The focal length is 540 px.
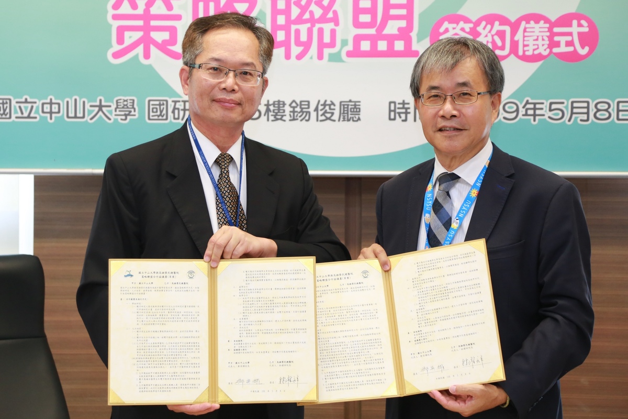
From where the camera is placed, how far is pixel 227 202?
151cm

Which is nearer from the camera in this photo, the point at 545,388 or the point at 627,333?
the point at 545,388

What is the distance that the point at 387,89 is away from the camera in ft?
8.11

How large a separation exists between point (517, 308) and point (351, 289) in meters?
0.44

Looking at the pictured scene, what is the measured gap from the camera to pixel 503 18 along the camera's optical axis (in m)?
2.46

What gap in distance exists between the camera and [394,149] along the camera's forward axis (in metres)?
2.49

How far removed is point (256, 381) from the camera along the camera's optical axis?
4.17 ft

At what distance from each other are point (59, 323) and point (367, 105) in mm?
1873

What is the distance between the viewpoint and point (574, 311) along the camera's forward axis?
1.34 meters

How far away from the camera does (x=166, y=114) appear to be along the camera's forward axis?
250cm

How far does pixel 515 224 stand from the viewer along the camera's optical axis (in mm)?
1390

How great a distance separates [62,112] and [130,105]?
31 centimetres

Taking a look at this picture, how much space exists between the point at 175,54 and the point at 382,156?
1060 millimetres

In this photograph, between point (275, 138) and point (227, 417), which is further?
point (275, 138)

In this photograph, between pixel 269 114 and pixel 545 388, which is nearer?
pixel 545 388

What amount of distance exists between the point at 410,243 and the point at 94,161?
164 cm

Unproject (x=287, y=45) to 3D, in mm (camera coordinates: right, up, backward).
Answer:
(-123, 746, -2469)

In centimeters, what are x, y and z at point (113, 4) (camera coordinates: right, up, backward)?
(-92, 94, -248)

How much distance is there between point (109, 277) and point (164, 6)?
1.63 m

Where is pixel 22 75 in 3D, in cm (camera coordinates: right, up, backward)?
(-133, 61, -248)

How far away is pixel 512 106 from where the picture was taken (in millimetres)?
2473
